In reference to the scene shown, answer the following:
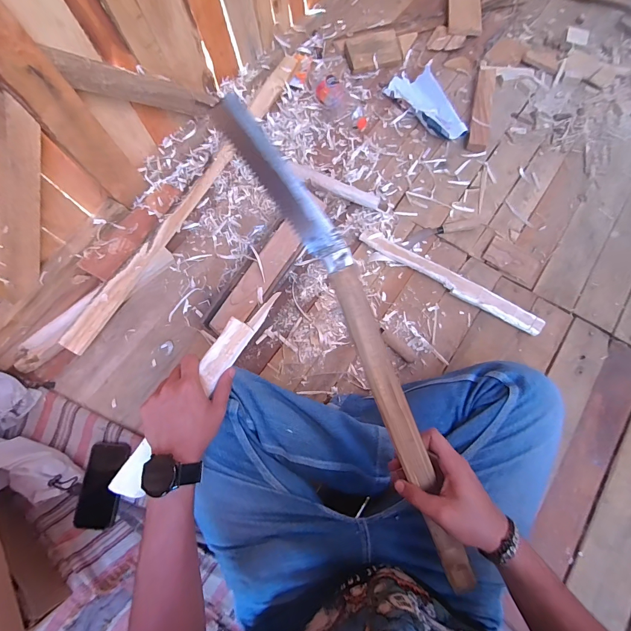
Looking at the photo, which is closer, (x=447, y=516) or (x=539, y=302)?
(x=447, y=516)

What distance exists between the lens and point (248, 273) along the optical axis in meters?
0.727

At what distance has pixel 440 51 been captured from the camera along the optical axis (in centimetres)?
101.5

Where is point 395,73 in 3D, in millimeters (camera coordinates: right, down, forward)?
(228, -693, 984)

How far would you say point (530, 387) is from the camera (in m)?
0.495

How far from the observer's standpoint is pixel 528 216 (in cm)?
83.4

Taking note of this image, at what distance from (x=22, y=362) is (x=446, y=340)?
89.8 centimetres

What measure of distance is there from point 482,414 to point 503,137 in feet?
2.569

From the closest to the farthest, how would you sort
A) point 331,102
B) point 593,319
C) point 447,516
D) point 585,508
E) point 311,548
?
point 447,516, point 311,548, point 585,508, point 593,319, point 331,102

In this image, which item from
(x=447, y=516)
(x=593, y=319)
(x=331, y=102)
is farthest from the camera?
(x=331, y=102)

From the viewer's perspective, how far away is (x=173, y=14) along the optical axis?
728mm

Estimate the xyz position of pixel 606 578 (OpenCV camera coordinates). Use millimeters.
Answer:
(526, 477, 610)

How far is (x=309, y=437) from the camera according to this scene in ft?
1.684

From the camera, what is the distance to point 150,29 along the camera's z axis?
2.319 feet

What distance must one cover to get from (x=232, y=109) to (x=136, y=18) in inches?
23.05

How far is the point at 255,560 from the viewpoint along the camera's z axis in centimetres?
45.4

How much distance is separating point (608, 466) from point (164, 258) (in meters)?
1.017

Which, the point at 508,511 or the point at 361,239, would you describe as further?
the point at 361,239

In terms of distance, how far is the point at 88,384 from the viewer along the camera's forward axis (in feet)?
2.324

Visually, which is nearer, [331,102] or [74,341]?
[74,341]

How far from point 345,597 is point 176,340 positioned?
1.826 ft

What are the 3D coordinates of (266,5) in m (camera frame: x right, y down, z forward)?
(-0.130, -0.823, 0.910)

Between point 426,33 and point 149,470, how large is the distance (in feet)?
4.301
